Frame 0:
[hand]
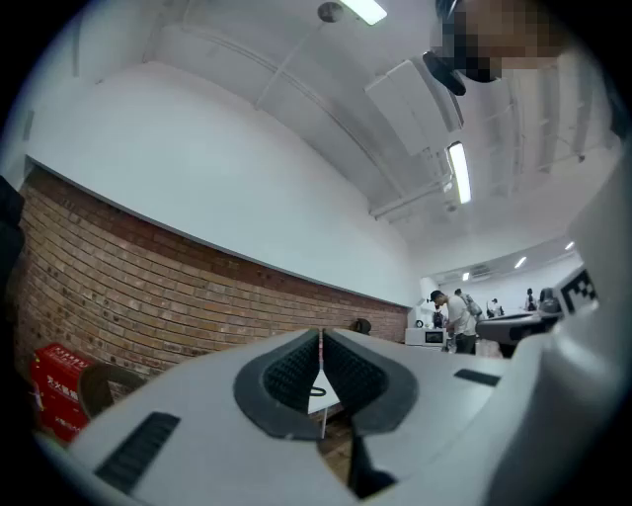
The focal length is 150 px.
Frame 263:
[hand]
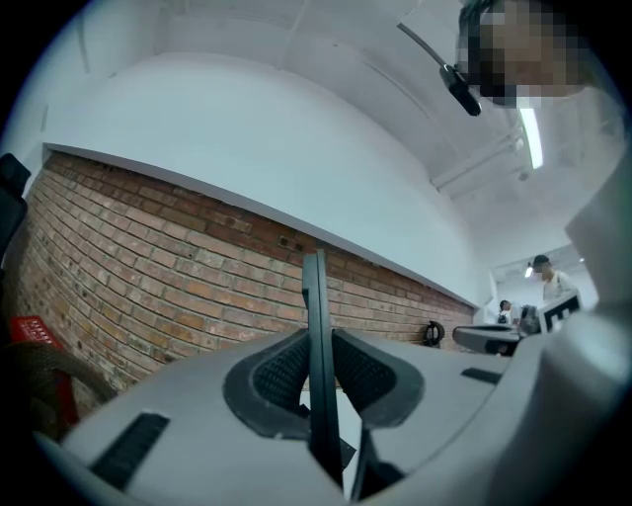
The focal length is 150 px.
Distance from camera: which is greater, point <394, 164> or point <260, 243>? point <394, 164>
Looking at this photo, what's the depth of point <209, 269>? 0.49 metres
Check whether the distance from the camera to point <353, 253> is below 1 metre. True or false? true
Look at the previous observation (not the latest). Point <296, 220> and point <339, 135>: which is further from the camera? point <339, 135>
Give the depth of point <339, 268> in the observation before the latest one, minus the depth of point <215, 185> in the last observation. 1.01 metres
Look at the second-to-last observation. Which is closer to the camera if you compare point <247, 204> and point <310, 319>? point <247, 204>
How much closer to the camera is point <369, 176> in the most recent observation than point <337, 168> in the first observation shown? 1.18 metres
